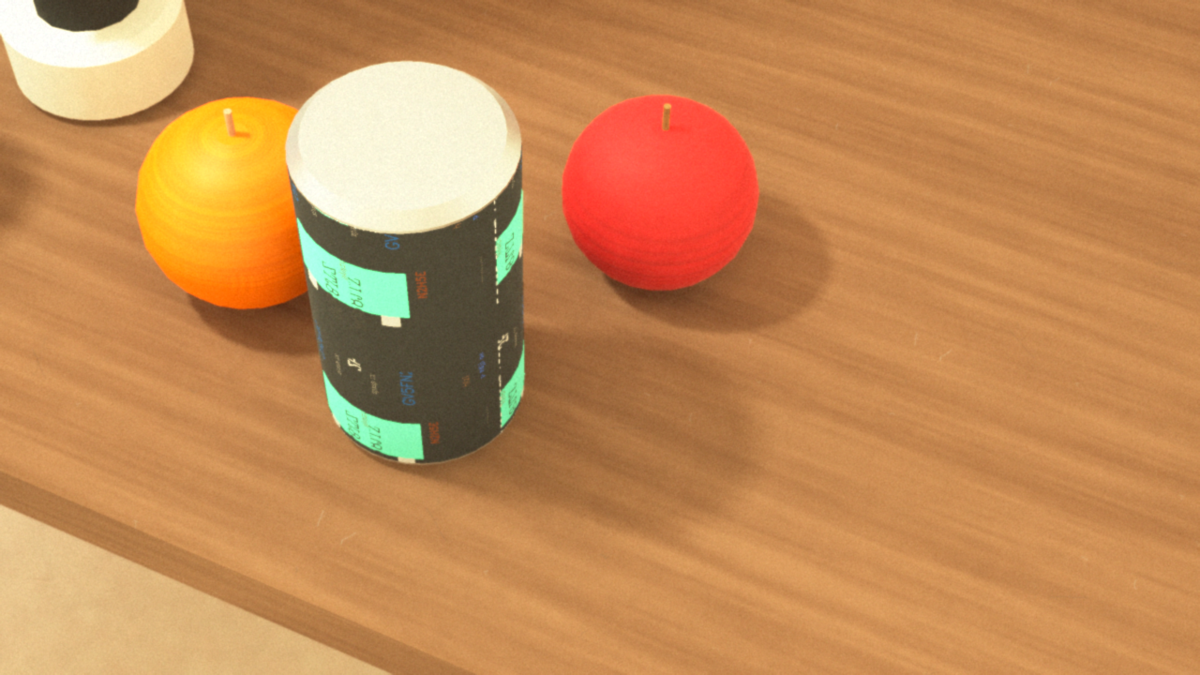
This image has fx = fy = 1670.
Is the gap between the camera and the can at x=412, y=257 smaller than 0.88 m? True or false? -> True.
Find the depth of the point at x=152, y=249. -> Around 0.551 m.
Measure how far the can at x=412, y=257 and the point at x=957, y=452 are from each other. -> Around 0.204 m.
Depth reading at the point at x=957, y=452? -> Around 0.553 m.
